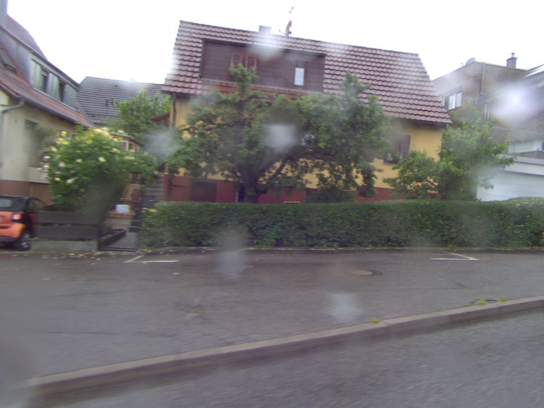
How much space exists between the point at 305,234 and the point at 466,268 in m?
4.30

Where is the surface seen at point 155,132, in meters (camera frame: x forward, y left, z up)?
(10.34, 3.10, 1.82)

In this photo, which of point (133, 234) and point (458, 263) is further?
point (133, 234)

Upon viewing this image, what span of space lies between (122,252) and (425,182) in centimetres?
919

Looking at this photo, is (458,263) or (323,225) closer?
(458,263)

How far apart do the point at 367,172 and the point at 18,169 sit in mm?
12183

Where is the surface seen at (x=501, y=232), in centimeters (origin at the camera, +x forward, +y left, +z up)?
(1138, -669, -80)

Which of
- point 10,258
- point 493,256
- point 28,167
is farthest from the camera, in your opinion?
point 28,167

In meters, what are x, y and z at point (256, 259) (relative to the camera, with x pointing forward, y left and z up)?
(10.56, 0.41, -1.46)

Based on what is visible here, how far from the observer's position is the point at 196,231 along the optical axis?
1041 cm

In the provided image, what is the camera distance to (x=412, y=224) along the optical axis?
11.0 meters

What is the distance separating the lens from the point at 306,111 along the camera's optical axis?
9.74 metres

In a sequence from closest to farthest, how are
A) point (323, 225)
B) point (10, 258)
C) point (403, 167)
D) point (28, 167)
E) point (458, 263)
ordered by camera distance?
point (458, 263) → point (10, 258) → point (323, 225) → point (403, 167) → point (28, 167)

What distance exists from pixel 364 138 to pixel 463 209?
166 inches

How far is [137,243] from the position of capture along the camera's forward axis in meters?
10.3

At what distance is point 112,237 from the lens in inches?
457

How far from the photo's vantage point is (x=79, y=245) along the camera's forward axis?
10.2m

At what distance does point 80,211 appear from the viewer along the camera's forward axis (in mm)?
10180

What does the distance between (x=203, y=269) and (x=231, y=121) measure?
3.81 metres

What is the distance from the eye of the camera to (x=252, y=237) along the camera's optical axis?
10.7 metres

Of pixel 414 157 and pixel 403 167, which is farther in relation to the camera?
pixel 403 167

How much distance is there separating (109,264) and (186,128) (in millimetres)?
5447

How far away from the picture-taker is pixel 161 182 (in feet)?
52.6
